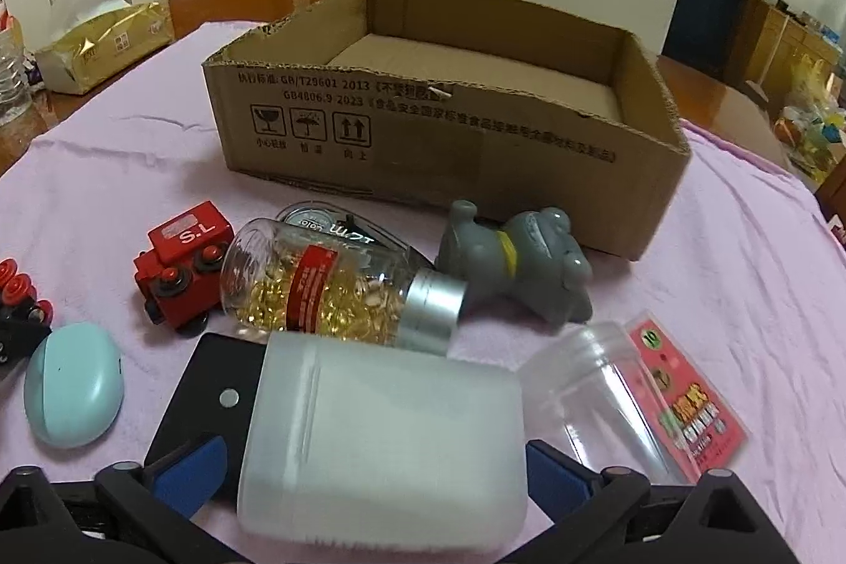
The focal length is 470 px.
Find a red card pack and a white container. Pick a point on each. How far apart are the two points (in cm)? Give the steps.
Red card pack: pixel (709, 427), depth ≈ 16.1 cm
White container: pixel (374, 446), depth ≈ 12.3 cm
Difference in the image plane ≈ 14.7 cm
Depth difference = 16.1 - 12.3 = 3.8 cm
Distance = √(difference in the image plane² + depth difference²) = √(14.7² + 3.8²) = 15.2 cm
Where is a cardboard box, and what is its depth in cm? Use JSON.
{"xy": [394, 92], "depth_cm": 18.9}
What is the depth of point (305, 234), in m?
0.174
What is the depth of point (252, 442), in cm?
11.8
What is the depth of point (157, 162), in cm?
27.1
